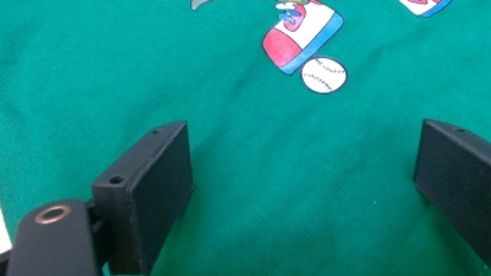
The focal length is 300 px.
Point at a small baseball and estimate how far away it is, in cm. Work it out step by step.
Position in the image: (325, 74)
Endpoints: (301, 74), (346, 74)
Size in the image = 346 - 301 = 45 px
Real size: about 1.8 cm
Depth = focal length * real size / size in the image = 300 * 1.8 / 45 = 12.0 cm
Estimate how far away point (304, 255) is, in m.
0.087
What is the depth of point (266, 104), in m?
0.117
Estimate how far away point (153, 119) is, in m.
0.110
